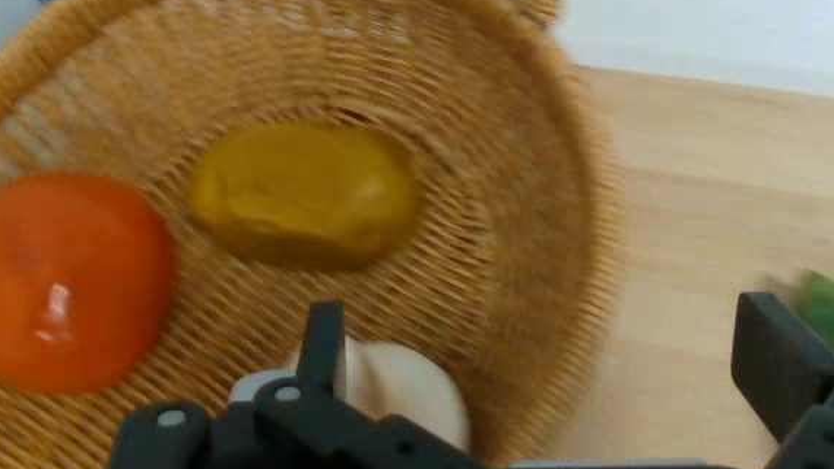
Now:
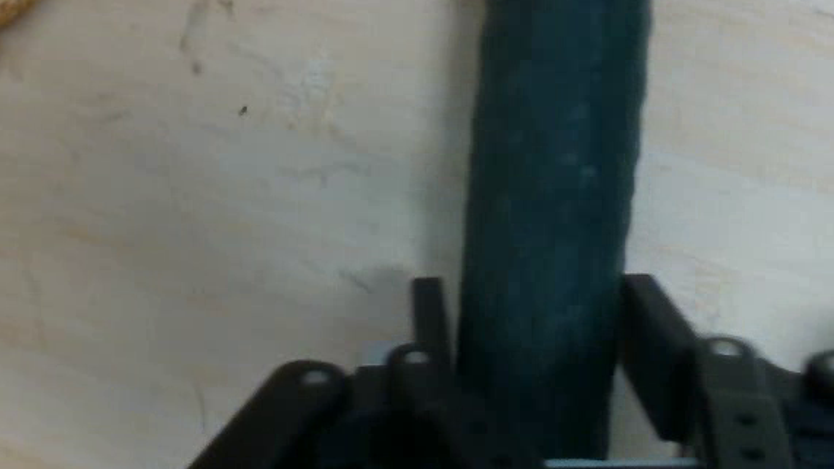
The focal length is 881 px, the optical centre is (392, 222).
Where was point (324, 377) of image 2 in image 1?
on the gripper
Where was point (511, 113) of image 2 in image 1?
out of view
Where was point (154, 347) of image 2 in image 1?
out of view
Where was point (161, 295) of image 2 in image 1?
out of view
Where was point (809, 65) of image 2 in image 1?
out of view
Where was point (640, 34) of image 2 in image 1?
out of view
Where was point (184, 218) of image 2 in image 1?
out of view
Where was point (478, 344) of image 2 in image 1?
out of view
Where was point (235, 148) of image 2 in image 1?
out of view
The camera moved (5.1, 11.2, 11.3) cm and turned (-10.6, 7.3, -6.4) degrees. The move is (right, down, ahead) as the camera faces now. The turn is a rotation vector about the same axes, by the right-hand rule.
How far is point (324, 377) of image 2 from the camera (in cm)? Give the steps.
Match in image 1: it moves with the camera, so can't triangulate
Depth ≈ 14.3 cm
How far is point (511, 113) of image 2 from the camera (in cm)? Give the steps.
Match in image 1: out of view, so can't triangulate
Depth ≈ 18.0 cm
